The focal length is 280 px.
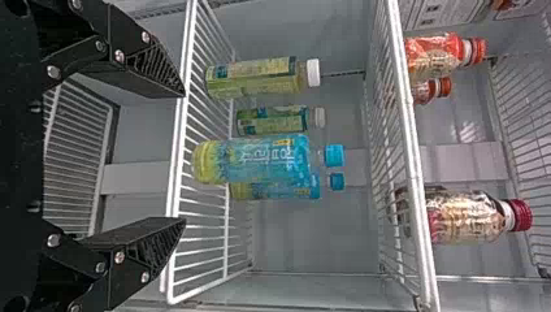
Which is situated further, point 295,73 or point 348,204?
point 348,204

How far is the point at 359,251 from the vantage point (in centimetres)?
62.1

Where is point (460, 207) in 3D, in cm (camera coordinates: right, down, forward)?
(21.0, 6.1, 32.6)

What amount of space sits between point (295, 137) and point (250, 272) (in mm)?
376

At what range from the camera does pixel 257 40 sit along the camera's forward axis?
1.885 feet

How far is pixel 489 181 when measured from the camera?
1.951 ft

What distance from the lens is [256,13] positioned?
500 mm

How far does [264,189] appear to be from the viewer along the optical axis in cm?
50.3

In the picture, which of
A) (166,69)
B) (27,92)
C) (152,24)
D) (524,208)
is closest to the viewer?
(27,92)

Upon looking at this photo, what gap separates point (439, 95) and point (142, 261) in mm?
556

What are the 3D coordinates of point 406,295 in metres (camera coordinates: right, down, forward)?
(0.176, 0.197, 0.391)

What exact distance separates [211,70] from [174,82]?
0.285 meters

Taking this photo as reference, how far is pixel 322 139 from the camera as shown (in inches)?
27.53

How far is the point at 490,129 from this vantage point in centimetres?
63.3

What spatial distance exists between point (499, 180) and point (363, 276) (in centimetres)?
35.2

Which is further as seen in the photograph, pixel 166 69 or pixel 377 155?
pixel 377 155

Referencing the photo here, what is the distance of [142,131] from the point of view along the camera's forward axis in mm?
828

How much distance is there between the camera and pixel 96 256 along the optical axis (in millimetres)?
105

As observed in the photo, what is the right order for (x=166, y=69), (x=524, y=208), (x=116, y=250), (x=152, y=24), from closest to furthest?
1. (x=116, y=250)
2. (x=166, y=69)
3. (x=524, y=208)
4. (x=152, y=24)

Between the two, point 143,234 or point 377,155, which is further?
point 377,155

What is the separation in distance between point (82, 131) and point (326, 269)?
0.715 meters

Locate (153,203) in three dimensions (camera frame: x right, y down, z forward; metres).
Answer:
(-0.339, 0.131, 0.756)

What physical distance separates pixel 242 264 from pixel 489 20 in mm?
682
